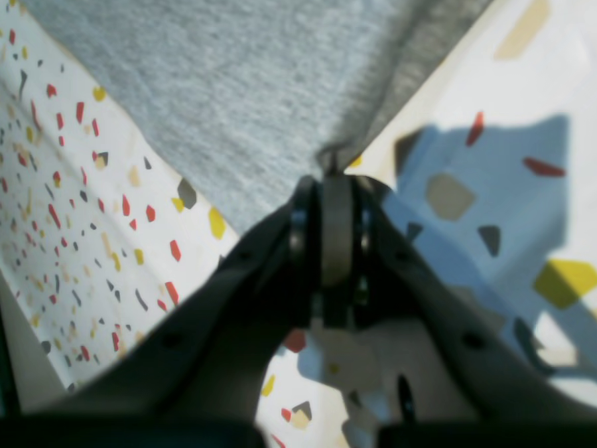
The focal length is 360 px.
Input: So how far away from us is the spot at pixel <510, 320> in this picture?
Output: The camera is 3.5 in from the spot at pixel <510, 320>.
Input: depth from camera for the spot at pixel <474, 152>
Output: Looks like 3.4 in.
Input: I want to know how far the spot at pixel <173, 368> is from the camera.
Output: Roughly 2.3 in from the viewpoint.
